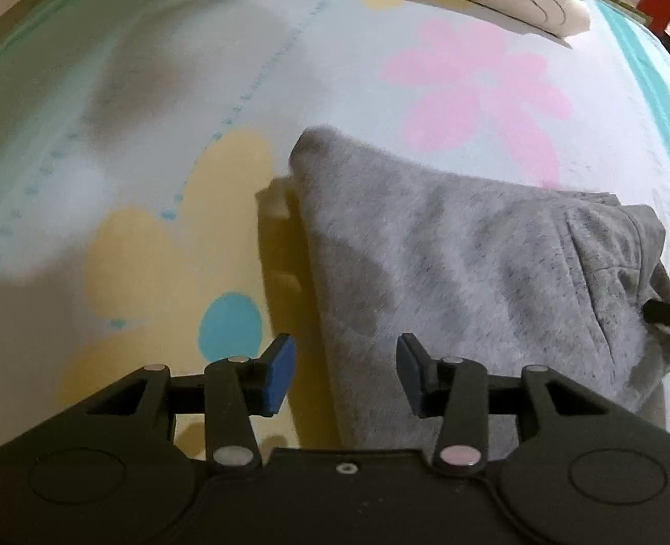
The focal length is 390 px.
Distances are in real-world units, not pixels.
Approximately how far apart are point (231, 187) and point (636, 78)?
733 millimetres

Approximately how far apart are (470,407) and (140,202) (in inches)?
9.56

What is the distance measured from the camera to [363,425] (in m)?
0.16

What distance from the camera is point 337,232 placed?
0.629 feet

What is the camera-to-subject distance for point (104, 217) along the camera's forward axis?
22.8 cm

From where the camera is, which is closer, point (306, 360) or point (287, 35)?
point (306, 360)

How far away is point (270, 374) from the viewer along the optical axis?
102mm

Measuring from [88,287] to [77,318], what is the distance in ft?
0.07

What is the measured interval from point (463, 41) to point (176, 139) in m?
0.37

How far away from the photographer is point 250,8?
396mm

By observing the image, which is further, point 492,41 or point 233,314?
point 492,41

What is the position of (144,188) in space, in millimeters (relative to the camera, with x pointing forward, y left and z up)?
(243, 135, 58)

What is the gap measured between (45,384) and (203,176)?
0.574 feet

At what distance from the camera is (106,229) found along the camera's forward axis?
22.4 centimetres

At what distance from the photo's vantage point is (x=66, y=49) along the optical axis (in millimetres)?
337

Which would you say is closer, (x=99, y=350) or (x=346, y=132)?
(x=99, y=350)

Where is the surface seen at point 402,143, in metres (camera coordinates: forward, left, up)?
(0.284, -0.052, 0.101)

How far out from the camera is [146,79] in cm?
30.5

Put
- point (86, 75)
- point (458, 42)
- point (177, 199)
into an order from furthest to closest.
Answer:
1. point (458, 42)
2. point (86, 75)
3. point (177, 199)

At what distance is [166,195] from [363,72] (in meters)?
0.22

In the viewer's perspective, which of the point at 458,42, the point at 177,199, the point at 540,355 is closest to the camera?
the point at 540,355

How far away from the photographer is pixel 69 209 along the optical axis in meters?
0.23

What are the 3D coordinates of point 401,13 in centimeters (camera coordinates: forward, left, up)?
(42.2, -8.8, 34.8)
